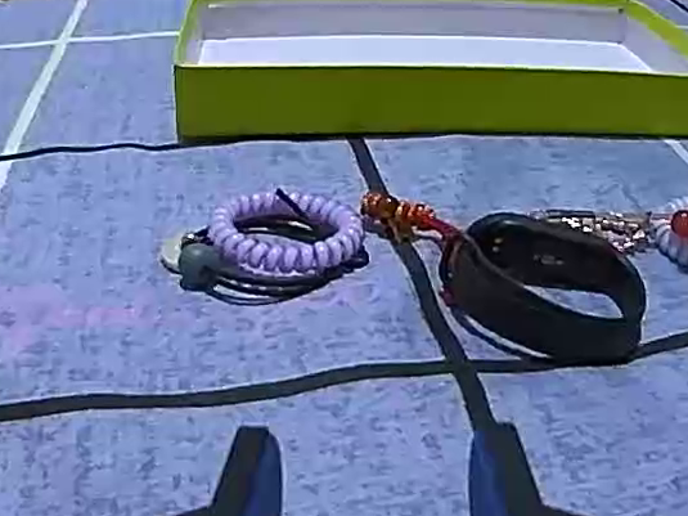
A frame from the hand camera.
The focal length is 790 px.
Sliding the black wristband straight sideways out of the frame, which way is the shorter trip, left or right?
Right.
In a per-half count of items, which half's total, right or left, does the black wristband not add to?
Left.
